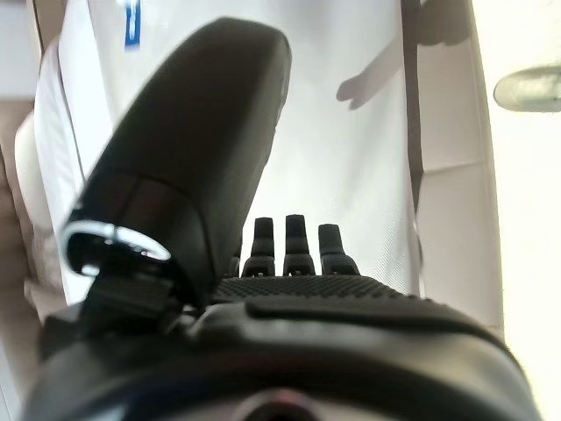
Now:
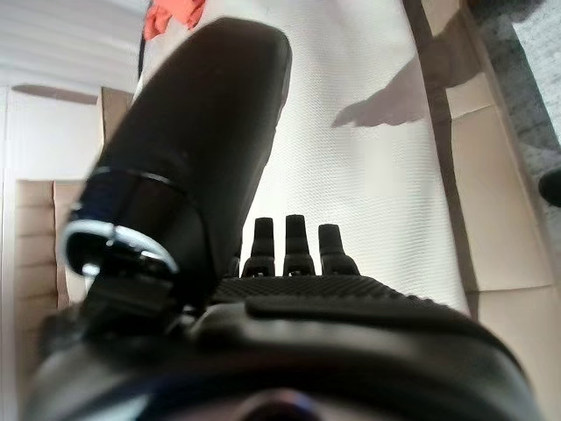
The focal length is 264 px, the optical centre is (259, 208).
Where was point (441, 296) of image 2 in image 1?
[383, 172]
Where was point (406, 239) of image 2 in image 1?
[359, 119]
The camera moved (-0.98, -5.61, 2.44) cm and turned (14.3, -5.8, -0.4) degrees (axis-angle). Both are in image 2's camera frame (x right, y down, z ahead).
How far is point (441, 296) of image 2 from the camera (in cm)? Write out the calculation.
In image 1: (383, 172)
Lens distortion: small
Without the rotation = (383, 172) rotated by (-14.3, 5.8, 0.4) degrees = (417, 239)
Shift in y = 239 - 296 = -57 px
Pixels from centre = 239 - 208 = 31 px
Depth = (focal length * move down - pixels from centre * move ahead) / shift = (264 * (-5.61) - 31 * 2.44) / (-57) = (-1481.04 - 75.64) / (-57) = -1556.68 / (-57) = 27.3 cm
